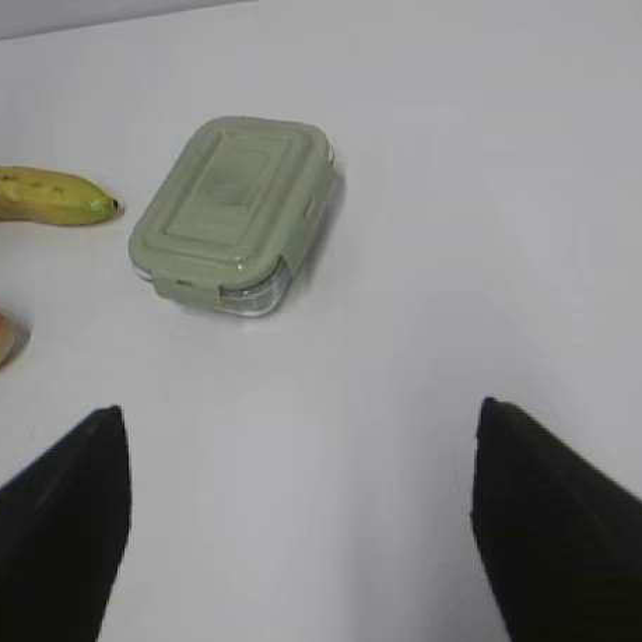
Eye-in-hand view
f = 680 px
Prompt: How far are the fingers' ends from the lunch box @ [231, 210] in centimeters?
Response: 31.4 cm.

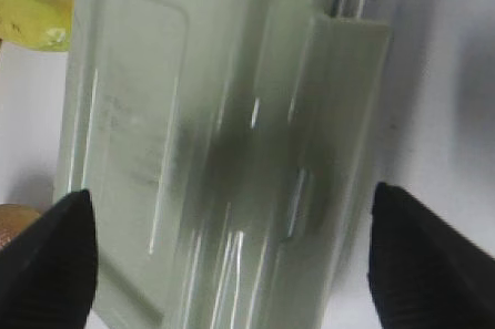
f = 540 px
Prompt: How far are the fingers' ends from the box @ [212, 142] in centimeters?
Response: 1.9 cm.

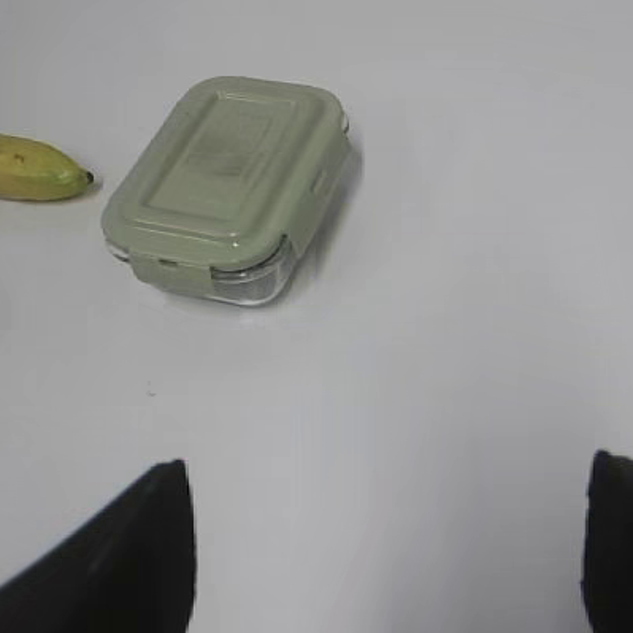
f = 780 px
Prompt: How far are the fingers' ends from the lunch box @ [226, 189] in centimeters?
Response: 31.7 cm.

